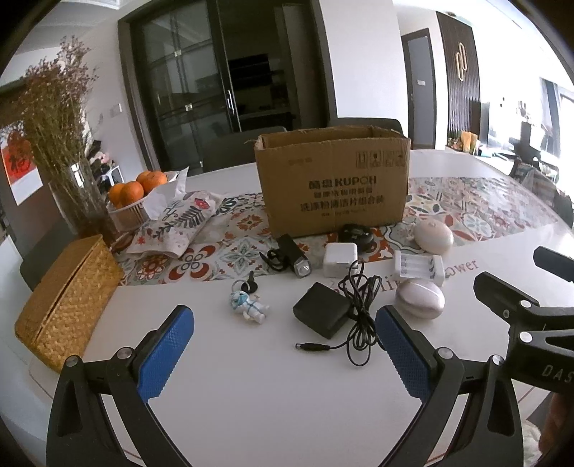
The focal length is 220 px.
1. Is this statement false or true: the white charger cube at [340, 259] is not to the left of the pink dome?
False
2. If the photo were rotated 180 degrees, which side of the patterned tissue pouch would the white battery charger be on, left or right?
Left
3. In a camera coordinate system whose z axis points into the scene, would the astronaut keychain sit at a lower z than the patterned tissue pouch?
Yes
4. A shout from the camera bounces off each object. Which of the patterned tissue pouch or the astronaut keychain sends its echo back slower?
The patterned tissue pouch
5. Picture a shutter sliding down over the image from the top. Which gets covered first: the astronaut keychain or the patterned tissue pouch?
The patterned tissue pouch
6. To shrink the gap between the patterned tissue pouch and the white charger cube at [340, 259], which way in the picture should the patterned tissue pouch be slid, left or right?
Right
